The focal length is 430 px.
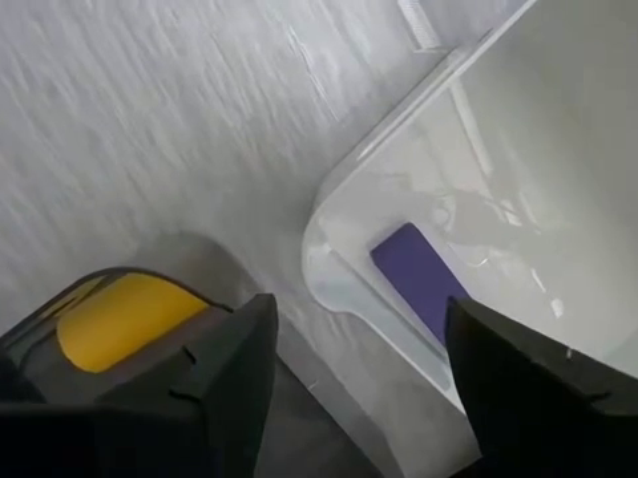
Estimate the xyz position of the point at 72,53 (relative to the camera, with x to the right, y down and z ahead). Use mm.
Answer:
(-103, -78, 181)

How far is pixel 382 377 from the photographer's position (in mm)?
225

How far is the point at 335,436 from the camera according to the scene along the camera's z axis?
0.230 m

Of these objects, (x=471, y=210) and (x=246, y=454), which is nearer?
(x=246, y=454)

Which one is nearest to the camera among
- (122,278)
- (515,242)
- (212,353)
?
(212,353)

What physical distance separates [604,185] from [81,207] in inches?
9.82

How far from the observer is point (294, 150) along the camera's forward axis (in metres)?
0.197

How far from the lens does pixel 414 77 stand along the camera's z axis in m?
0.194

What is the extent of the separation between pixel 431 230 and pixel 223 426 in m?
0.162

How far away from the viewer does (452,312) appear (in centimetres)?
10.7

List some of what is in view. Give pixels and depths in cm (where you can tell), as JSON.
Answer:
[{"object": "yellow block", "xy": [122, 319], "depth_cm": 17.4}, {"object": "clear bin", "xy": [541, 174]}, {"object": "purple block", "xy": [422, 280], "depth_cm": 20.0}, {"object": "grey bin", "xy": [24, 359]}]

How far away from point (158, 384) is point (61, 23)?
0.593ft

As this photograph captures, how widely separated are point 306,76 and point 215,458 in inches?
6.52

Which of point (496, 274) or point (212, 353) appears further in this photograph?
point (496, 274)

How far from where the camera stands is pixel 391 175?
0.659 ft

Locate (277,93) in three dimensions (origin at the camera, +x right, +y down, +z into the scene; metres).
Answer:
(-0.018, -0.064, 0.191)

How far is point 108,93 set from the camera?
0.186 m

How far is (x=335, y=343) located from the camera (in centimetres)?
21.9
